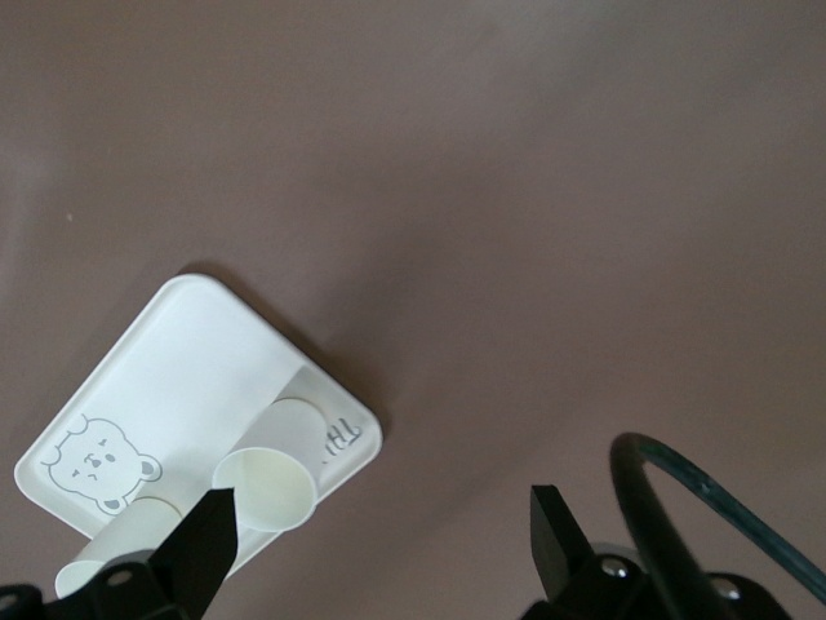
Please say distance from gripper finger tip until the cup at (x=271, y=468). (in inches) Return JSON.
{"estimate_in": 9.1}

